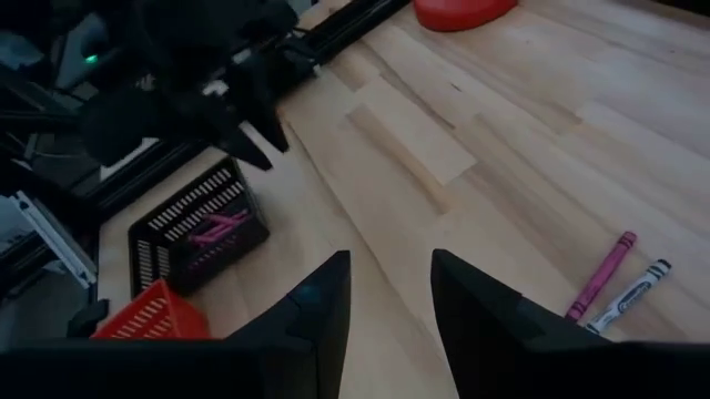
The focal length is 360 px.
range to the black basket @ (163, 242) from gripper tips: 42.1 cm
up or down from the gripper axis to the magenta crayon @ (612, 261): down
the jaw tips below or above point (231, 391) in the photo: above
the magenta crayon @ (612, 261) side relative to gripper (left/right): right
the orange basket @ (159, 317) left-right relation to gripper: left
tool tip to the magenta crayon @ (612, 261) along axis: 13.5 cm
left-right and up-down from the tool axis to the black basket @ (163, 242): 25.1 cm left; 14.9 cm down
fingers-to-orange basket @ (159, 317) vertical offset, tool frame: 18.6 cm down
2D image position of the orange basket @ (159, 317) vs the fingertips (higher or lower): lower
